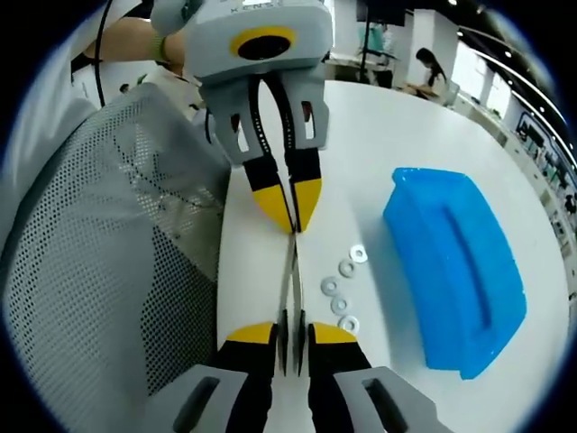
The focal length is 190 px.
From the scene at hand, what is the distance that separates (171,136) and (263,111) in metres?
0.22

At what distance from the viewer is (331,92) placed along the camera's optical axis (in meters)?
0.39

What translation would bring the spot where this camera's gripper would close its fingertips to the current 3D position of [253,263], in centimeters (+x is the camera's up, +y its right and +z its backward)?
(3.6, -3.4, -2.5)

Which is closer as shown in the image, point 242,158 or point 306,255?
point 242,158

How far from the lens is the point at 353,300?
0.13 m

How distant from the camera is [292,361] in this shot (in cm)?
10.9

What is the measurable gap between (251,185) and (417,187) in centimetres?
14.8

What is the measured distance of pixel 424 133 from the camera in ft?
0.95

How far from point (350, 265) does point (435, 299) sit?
75mm

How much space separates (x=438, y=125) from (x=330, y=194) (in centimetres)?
45.3

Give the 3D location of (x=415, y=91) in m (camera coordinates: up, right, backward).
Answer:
(1.476, 1.311, -1.274)

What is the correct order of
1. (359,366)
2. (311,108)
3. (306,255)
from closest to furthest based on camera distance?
(359,366) → (311,108) → (306,255)

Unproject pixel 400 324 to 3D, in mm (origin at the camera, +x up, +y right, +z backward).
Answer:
(-72, 85, -118)

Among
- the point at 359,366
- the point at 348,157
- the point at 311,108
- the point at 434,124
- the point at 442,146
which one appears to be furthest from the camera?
the point at 434,124

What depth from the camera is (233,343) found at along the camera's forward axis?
72mm

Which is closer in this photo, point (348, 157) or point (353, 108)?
point (348, 157)

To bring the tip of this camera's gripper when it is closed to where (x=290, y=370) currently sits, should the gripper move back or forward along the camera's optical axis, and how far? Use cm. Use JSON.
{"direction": "back", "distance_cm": 2.0}

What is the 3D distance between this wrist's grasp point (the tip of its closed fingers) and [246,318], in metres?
0.04

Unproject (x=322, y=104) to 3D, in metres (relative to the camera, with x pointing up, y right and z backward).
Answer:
(0.083, 0.020, -0.103)

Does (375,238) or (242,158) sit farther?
(375,238)

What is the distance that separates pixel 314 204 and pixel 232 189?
10.0cm

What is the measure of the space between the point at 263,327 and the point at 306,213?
0.09 meters

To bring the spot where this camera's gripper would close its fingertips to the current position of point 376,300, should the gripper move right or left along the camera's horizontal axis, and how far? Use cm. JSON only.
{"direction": "right", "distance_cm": 6.2}

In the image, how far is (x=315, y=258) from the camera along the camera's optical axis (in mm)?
152

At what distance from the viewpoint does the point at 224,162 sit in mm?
214

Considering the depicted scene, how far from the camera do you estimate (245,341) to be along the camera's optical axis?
75mm

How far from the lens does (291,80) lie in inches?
3.58
